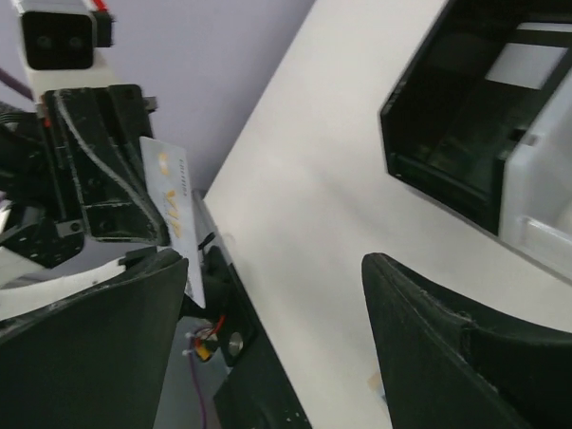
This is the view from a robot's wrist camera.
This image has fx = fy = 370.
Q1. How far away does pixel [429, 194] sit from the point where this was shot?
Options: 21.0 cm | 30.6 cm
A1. 30.6 cm

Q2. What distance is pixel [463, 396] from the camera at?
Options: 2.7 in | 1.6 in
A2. 2.7 in

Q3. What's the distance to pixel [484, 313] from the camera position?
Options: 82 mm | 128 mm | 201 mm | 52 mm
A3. 82 mm

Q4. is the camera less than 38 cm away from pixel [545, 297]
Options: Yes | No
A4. Yes

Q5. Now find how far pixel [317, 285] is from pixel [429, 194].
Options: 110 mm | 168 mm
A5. 168 mm

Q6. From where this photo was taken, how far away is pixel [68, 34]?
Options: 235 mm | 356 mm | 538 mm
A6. 235 mm

